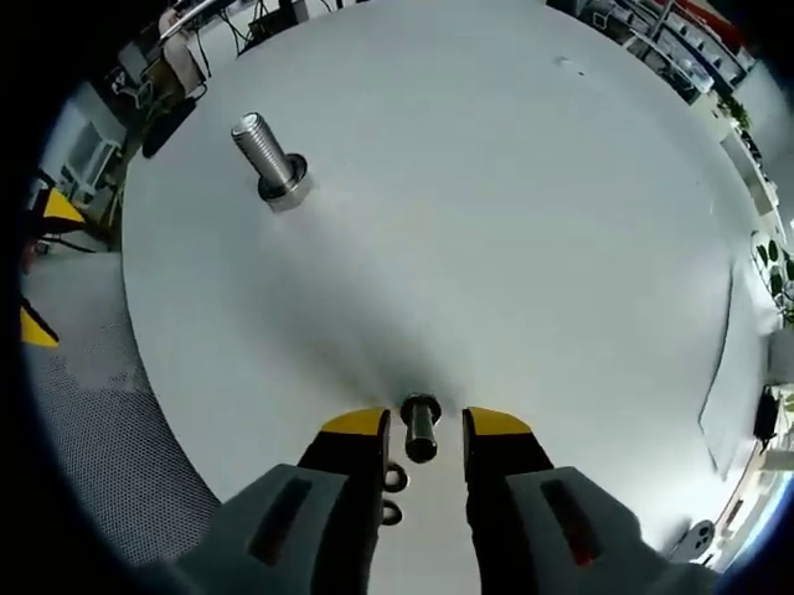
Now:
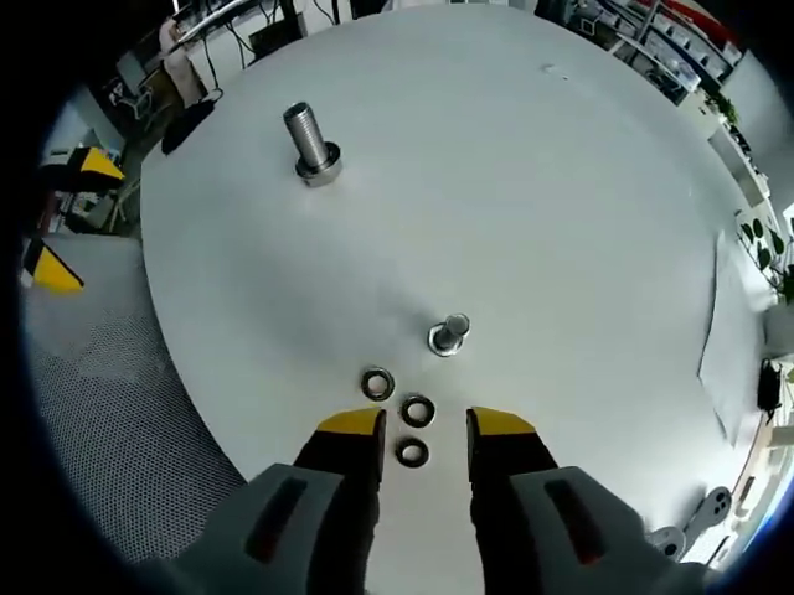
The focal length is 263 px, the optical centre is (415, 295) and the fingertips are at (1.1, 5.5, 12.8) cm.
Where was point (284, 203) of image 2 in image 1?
[251, 229]
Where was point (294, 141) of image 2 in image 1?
[249, 161]
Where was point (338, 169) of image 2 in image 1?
[307, 187]
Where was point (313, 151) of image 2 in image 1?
[274, 169]
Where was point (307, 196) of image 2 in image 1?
[275, 220]
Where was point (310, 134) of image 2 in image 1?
[267, 150]
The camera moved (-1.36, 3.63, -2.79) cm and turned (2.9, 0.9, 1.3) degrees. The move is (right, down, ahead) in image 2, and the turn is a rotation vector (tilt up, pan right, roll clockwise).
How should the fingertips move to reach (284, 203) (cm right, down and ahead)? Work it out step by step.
In image 1: (251, 229)
Lens distortion: too large to triangulate
Estimated depth ≈ 17.9 cm
Right of the camera ≈ -10.3 cm
Down from the camera ≈ -7.2 cm
Offset = (right, down, depth) − fingertips = (-10.3, -7.2, 17.9) − (1.1, 5.5, 12.8) = (-11.4, -12.7, 5.1) cm
Is that point where the fingertips would close? no
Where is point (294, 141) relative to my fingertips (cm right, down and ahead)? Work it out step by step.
In image 1: (249, 161)
Lens distortion: too large to triangulate
Estimated depth ≈ 14.2 cm
Right of the camera ≈ -8.2 cm
Down from the camera ≈ -10.5 cm
Offset = (right, down, depth) − fingertips = (-8.2, -10.5, 14.2) − (1.1, 5.5, 12.8) = (-9.3, -16.0, 1.4) cm
Is that point where the fingertips would close? no
